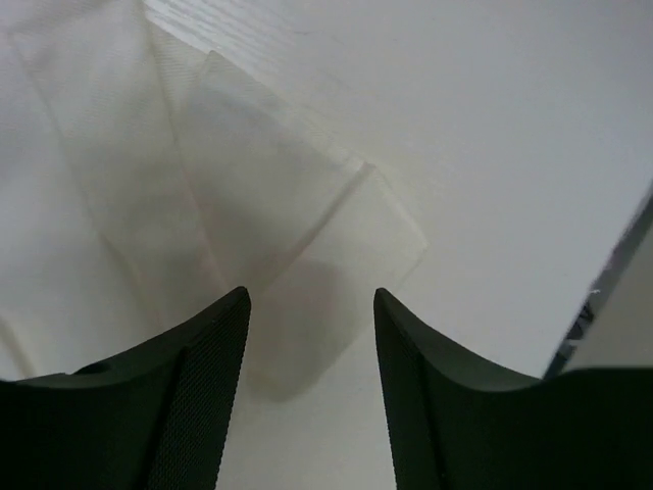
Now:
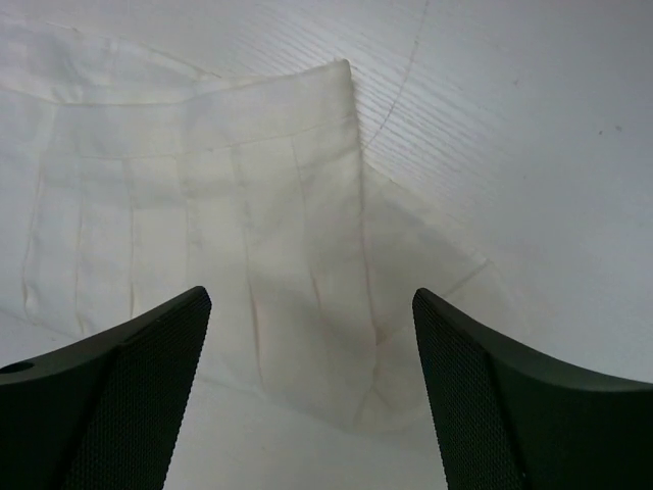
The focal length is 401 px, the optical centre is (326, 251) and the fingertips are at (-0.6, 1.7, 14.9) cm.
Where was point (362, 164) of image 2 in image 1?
[150, 29]
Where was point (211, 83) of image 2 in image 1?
out of view
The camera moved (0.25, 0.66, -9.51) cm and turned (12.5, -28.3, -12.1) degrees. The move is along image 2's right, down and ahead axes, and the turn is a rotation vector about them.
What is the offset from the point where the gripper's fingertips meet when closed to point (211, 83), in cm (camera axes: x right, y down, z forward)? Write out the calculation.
In image 1: out of view, so can't triangulate
Depth ≈ 25.7 cm
Right of the camera = (x - centre x) · depth / focal length = (211 - 326) · 25.7 / 401 = -7.4 cm
Down from the camera = (y - centre y) · depth / focal length = (83 - 251) · 25.7 / 401 = -10.8 cm
Offset = (right, down, depth) - fingertips = (-7.4, -10.8, 25.7) - (-0.6, 1.7, 14.9) = (-6.8, -12.5, 10.8) cm
Between the fingers? no
